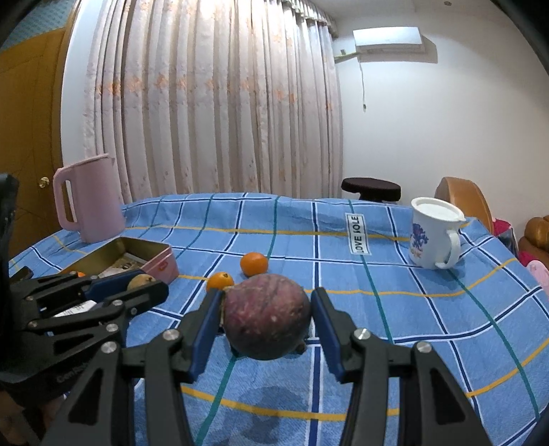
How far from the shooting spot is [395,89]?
1.842m

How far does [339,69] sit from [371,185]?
1.567m

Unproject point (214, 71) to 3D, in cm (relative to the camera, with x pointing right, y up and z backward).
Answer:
(-38.4, 102.1, -116.5)

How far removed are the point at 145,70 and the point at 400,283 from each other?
1.446 m

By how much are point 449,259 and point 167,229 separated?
1.791ft

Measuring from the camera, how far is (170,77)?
3.156 feet

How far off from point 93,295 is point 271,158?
5.479 ft

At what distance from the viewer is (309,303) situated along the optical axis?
10.8cm

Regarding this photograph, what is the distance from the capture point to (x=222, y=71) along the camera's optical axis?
119.3 cm

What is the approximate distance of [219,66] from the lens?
1.167m

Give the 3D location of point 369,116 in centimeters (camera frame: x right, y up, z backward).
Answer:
(111.9, 126.3, -217.3)

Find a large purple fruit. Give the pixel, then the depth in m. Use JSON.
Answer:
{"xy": [266, 321], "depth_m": 0.092}

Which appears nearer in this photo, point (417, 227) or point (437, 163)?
point (417, 227)

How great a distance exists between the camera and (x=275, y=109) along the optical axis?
162.0 centimetres

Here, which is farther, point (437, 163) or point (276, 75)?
point (437, 163)

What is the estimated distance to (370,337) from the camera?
0.068 m

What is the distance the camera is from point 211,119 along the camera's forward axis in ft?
4.071
